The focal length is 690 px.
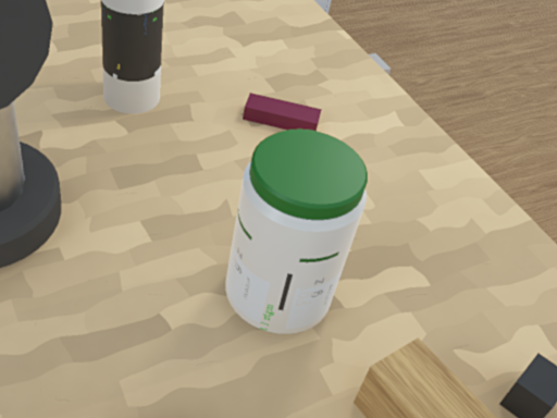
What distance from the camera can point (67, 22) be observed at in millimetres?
807

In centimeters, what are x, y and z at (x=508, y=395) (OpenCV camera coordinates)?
(16.7, 13.6, 51.7)

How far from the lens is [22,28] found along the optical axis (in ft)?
1.411

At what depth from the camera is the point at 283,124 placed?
71.9 cm

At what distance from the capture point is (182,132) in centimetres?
69.4

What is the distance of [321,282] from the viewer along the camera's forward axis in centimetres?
49.7

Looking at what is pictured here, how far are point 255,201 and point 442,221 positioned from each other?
26.2cm

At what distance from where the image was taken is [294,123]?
0.716 m

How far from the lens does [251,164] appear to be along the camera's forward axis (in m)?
0.461

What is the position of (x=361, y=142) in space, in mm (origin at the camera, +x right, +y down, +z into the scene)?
(86, -70, 728)

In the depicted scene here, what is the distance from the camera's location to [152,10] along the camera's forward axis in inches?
24.85

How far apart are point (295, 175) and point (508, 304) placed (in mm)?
254
